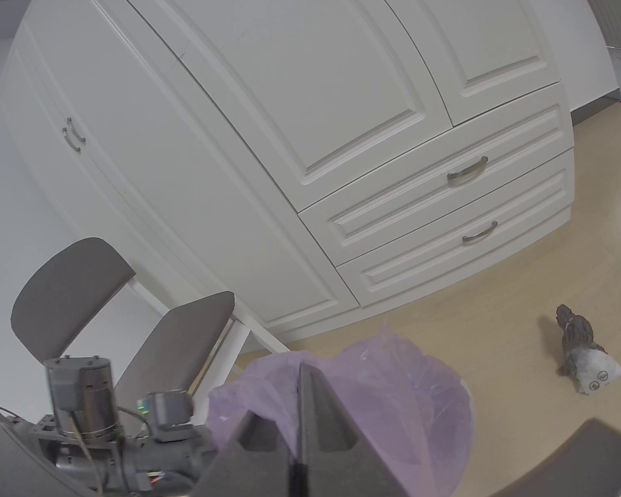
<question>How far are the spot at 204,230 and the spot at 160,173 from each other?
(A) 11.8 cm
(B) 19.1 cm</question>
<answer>(B)</answer>
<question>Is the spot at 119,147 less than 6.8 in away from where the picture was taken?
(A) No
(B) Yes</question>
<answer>(A)</answer>
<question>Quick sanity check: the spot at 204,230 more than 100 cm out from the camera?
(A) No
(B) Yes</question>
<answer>(A)</answer>
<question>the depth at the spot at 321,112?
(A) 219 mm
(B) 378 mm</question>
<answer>(B)</answer>
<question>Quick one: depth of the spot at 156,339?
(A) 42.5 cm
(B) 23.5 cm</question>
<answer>(A)</answer>
